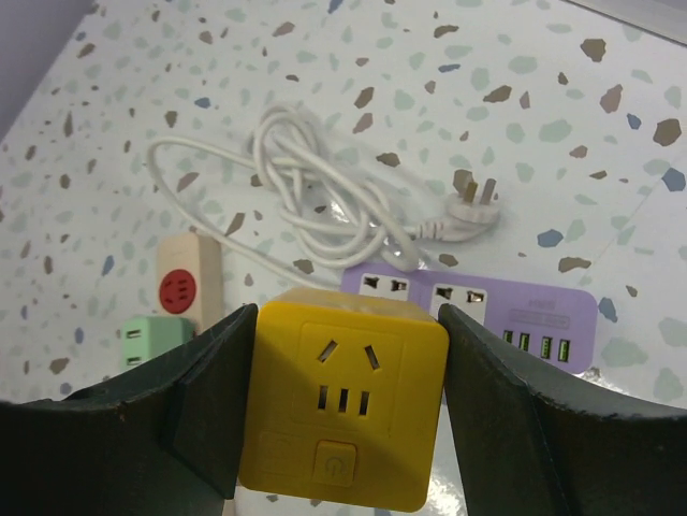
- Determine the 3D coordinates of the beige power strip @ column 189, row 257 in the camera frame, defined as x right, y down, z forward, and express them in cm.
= -13.2, -0.6, 34.3
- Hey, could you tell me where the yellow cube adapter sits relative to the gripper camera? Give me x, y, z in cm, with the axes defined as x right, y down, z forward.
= -0.1, 3.2, 12.2
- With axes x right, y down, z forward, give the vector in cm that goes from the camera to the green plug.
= -13.5, 4.9, 28.0
